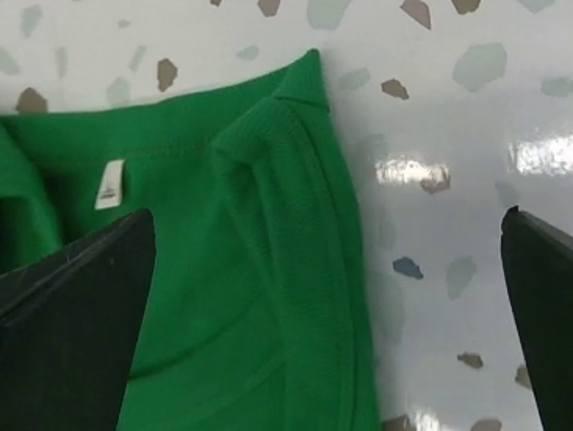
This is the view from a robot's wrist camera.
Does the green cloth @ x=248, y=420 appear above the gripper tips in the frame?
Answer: no
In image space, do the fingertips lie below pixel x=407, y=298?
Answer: no
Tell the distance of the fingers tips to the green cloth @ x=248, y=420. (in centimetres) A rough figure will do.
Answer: 12
